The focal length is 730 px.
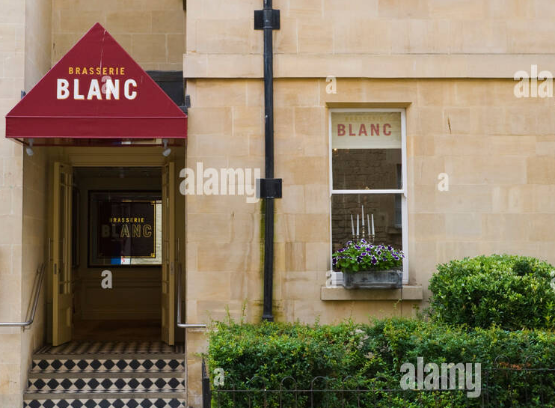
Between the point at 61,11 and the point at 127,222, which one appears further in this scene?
the point at 127,222

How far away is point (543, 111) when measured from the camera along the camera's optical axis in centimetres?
1019

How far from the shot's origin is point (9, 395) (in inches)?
358

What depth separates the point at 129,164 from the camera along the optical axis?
12119 mm

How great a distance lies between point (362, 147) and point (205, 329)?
130 inches

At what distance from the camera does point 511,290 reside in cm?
869

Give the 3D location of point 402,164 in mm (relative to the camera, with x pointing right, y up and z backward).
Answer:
(1704, 544, -10173)

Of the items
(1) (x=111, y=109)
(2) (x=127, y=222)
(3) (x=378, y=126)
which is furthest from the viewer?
(2) (x=127, y=222)

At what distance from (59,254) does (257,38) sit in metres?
4.84

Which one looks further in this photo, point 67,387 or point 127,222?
point 127,222

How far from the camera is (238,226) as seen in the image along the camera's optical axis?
31.6 ft

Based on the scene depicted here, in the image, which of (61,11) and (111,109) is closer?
(111,109)

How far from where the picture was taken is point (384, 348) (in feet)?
25.9

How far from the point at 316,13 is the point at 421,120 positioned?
2.03 m

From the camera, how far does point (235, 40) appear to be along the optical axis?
32.2 ft

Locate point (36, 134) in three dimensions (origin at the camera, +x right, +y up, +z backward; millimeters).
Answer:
(-2859, 826, -8418)

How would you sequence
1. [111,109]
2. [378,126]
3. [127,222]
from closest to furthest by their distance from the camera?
[111,109], [378,126], [127,222]

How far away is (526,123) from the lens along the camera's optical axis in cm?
1017

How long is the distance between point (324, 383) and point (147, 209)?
9628 mm

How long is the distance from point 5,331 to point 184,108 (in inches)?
148

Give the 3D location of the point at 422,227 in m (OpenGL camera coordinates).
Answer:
(1.93, -0.32, -9.90)

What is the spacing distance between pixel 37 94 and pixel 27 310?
3.05 meters

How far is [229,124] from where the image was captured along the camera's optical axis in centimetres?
971
